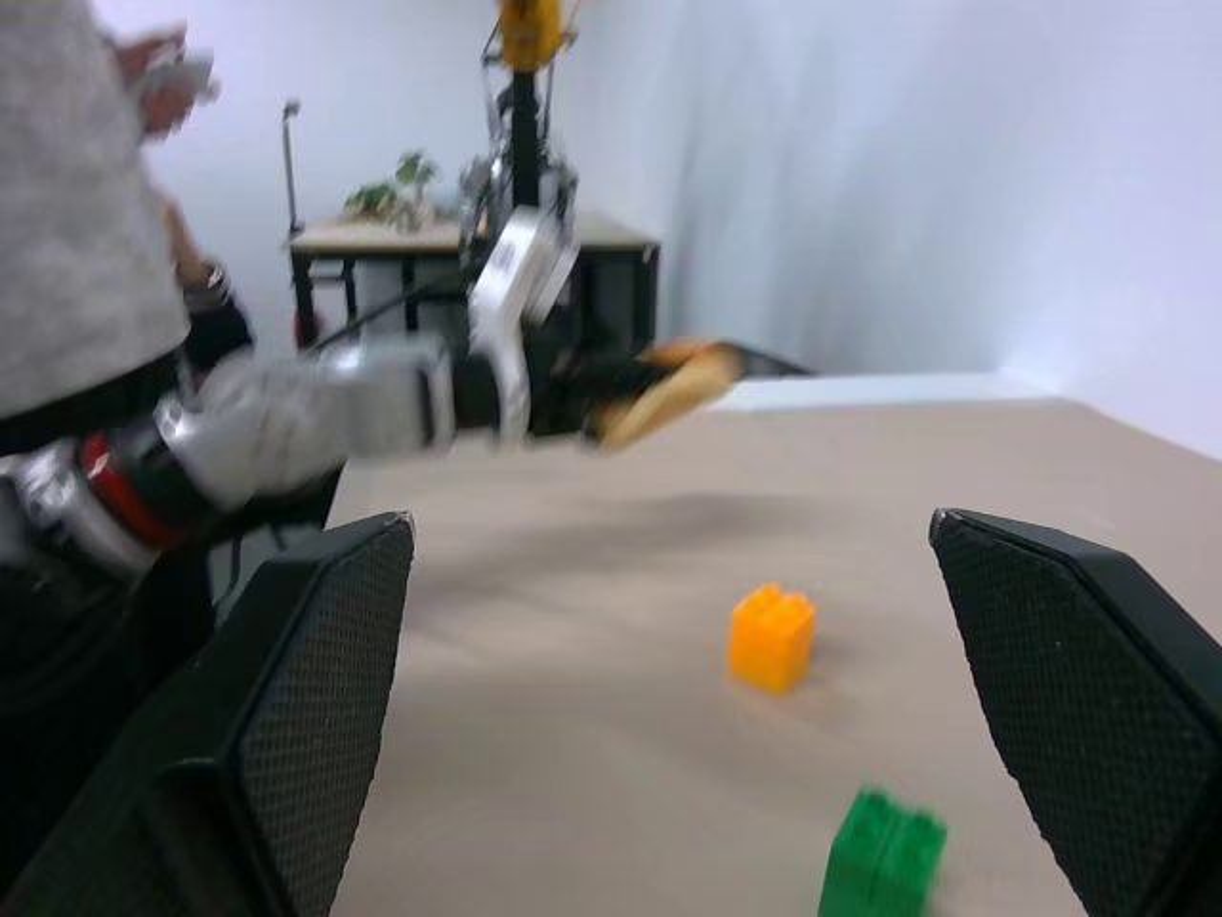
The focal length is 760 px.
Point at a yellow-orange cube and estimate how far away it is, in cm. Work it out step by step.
Position in the image: (774, 621)
Edges: (758, 687), (782, 592)
Apparent size = √((782 - 758)² + (687 - 592)²) = 98 px
Actual size ≈ 4.7 cm
Depth = focal length × actual size / apparent size = 760 × 4.7 / 98 = 36.4 cm
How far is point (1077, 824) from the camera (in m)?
0.073
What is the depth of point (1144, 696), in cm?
6.4
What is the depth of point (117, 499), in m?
0.337
